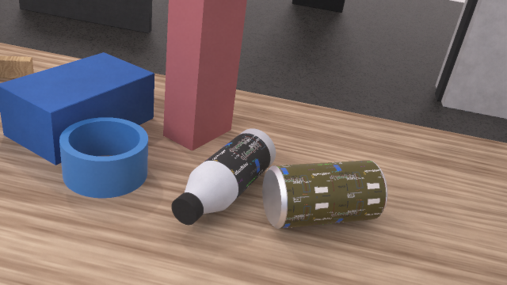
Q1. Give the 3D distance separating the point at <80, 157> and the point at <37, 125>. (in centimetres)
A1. 9.0

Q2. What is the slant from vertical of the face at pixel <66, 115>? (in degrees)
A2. 0

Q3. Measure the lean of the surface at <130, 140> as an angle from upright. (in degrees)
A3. 0

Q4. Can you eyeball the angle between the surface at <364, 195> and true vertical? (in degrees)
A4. 28

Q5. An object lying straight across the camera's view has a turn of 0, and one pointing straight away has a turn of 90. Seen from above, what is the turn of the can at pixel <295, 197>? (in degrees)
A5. 16

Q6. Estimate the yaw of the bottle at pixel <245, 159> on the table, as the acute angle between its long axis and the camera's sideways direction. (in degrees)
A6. 62

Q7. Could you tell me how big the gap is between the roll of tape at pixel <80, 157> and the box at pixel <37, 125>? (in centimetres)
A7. 0.4

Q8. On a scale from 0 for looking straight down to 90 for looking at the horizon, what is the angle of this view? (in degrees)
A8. 59

